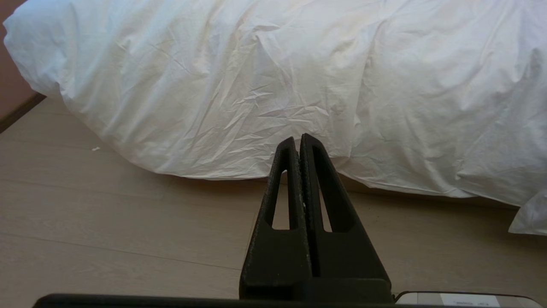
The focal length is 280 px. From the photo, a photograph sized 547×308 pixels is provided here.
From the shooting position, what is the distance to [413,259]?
2.719ft

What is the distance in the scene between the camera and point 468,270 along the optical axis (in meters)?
0.80

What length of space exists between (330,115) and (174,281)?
25.31 inches

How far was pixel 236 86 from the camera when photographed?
0.63 metres

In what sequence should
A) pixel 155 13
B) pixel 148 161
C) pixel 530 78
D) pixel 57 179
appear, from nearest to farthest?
pixel 530 78 → pixel 155 13 → pixel 148 161 → pixel 57 179

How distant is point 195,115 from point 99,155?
73.4cm

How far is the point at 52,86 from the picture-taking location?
2.335 feet

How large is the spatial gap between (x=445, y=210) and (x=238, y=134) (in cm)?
74.2

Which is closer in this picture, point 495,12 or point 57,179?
point 495,12

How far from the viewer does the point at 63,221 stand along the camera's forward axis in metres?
0.94

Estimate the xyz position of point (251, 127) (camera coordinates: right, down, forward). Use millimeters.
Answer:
(-54, -72, 663)

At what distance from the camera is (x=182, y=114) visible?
0.67 m

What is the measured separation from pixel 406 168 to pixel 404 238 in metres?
0.33

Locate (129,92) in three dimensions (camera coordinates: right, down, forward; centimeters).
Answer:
(-34.7, -15.7, 67.2)

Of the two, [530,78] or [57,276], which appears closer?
[530,78]

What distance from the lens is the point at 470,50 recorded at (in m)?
0.54

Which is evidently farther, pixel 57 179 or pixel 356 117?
pixel 57 179

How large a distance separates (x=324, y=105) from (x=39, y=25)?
2.353ft

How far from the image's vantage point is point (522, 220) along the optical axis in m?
0.67

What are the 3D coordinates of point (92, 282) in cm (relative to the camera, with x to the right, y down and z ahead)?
(-52.6, 36.1, 80.7)

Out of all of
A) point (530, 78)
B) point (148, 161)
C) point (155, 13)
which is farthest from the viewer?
point (148, 161)

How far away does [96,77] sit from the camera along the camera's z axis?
2.190 ft

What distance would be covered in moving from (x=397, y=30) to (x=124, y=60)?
1.967 ft
